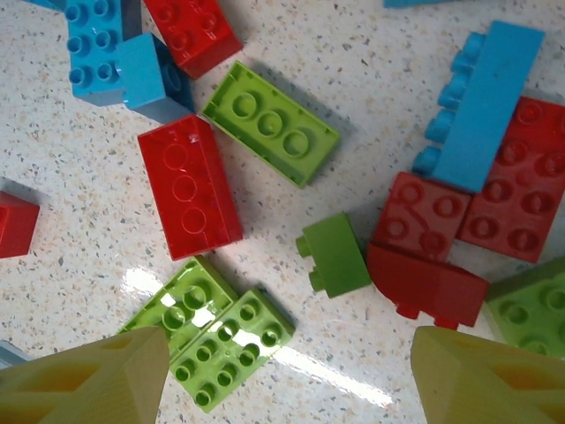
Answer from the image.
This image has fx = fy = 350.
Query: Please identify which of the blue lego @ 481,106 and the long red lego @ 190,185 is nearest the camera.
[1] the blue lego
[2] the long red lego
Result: 1
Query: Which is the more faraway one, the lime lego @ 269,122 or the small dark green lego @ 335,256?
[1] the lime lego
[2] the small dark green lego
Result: 1
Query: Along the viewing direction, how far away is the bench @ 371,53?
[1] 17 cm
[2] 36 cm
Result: 1
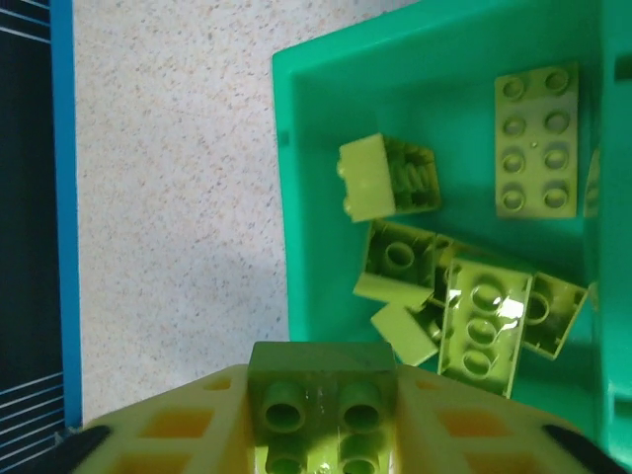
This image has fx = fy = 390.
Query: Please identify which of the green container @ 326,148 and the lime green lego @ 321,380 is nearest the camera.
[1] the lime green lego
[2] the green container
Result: 1
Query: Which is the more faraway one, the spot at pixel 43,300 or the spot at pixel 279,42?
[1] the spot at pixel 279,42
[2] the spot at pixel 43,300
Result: 2
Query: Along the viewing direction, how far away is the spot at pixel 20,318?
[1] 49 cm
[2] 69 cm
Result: 1
